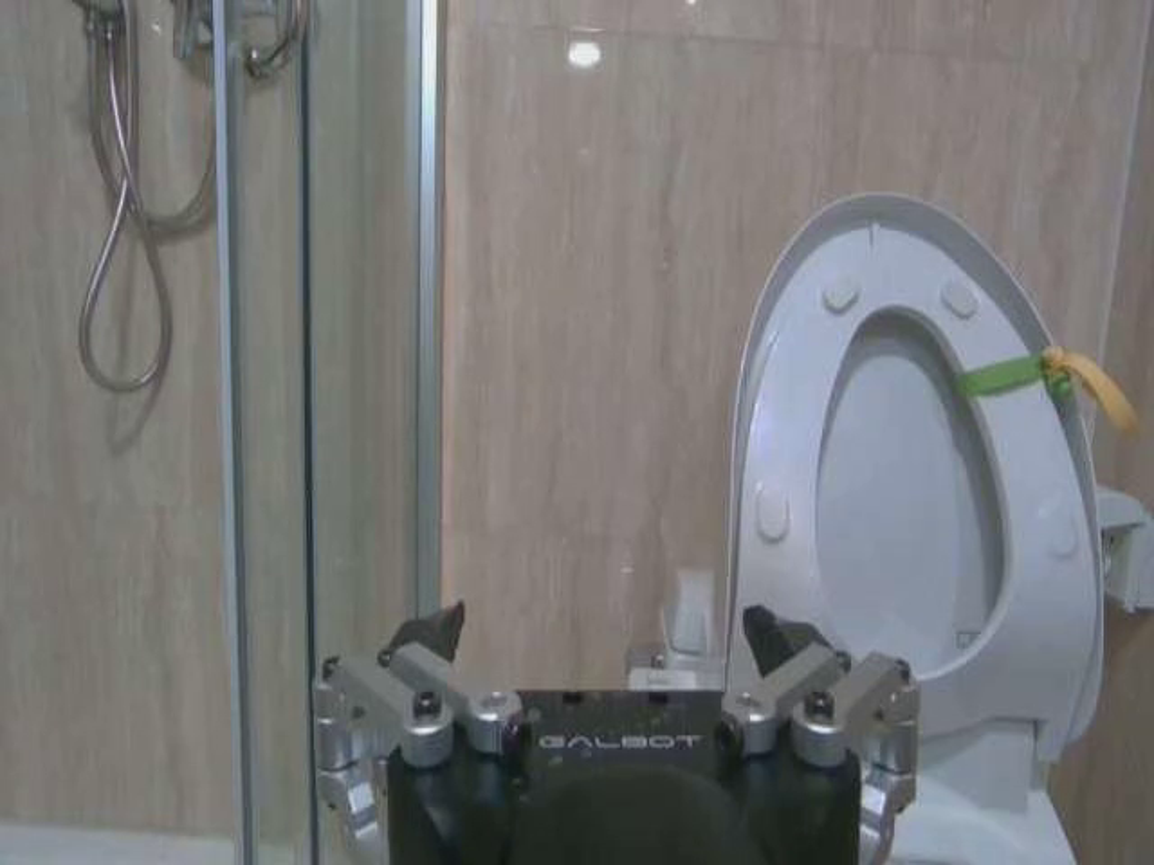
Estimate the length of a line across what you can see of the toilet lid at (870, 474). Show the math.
Physical size ≈ 37.7 cm
Edges: (734, 474), (1091, 474)
Apparent size = 1091 - 734 = 357 px
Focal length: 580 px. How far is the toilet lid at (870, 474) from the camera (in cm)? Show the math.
Depth = focal length * physical size / apparent size = 580 * 37.7 / 357 = 61.2 cm
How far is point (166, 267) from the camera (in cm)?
95.3
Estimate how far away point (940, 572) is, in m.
0.675
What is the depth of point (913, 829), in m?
0.631
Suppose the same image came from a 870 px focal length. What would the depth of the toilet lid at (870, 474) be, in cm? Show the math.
Depth = focal length * physical size / apparent size = 870 * 37.7 / 357 = 91.9 cm
